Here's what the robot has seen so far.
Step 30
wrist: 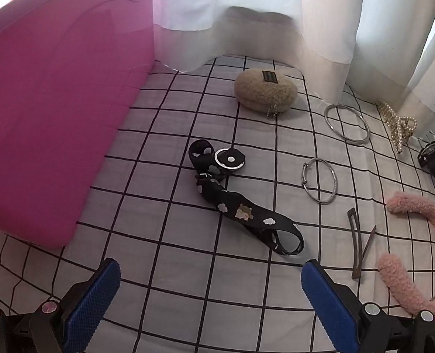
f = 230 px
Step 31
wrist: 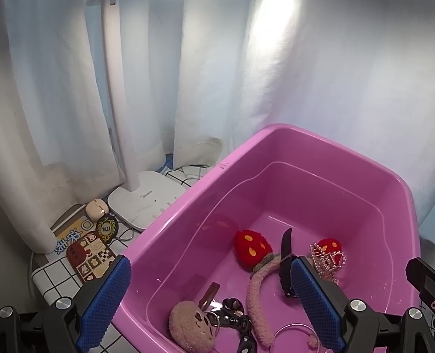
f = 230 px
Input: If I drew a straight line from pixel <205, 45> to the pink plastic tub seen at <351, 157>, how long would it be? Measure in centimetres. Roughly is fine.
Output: 30
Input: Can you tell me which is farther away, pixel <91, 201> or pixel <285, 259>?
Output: pixel <91, 201>
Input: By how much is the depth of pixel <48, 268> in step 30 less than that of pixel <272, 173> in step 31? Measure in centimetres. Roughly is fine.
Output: 23
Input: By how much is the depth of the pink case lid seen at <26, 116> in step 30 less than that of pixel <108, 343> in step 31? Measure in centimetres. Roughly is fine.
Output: 13
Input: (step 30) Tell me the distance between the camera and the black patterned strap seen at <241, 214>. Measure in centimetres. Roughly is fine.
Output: 18
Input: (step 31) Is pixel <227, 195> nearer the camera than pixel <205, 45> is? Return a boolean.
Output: true
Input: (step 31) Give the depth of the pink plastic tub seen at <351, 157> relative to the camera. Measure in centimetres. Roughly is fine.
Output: 31
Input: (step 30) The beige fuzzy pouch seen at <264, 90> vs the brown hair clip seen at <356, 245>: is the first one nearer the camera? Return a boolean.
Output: false
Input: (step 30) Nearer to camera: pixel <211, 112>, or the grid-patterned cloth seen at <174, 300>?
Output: grid-patterned cloth seen at <174, 300>
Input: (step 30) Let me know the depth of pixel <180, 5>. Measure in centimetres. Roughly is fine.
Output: 23
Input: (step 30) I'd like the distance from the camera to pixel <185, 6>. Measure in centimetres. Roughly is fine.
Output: 23
